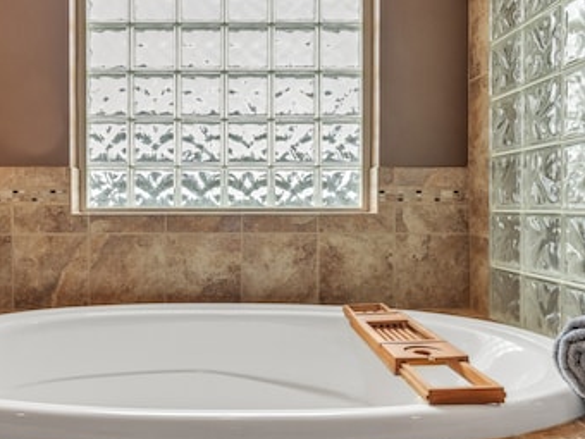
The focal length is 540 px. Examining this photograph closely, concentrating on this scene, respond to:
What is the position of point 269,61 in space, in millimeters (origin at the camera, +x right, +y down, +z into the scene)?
(-96, -614, 2077)

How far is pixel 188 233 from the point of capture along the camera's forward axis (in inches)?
76.4

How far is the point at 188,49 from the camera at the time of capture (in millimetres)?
2049

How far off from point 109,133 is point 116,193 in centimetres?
24

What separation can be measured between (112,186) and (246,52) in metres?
0.74

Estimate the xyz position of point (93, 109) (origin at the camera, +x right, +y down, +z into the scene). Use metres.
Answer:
(-0.77, -0.43, 2.01)

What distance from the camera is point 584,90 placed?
1.41m

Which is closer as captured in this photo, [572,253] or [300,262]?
[572,253]

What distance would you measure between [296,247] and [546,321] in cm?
81

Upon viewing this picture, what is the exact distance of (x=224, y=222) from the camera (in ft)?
6.42

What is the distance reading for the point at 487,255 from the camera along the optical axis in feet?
6.28

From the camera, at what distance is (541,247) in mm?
1623

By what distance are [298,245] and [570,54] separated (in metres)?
1.01

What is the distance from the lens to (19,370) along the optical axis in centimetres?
148

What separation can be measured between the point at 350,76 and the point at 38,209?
128 centimetres

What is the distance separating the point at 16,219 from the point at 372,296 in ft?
4.38

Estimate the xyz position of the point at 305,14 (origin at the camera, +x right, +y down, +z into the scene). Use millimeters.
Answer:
(43, -792, 2086)

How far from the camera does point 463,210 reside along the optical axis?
2.07m

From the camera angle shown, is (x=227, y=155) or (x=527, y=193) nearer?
(x=527, y=193)

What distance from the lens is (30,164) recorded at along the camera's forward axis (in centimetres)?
189

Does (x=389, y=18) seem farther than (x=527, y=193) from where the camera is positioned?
Yes
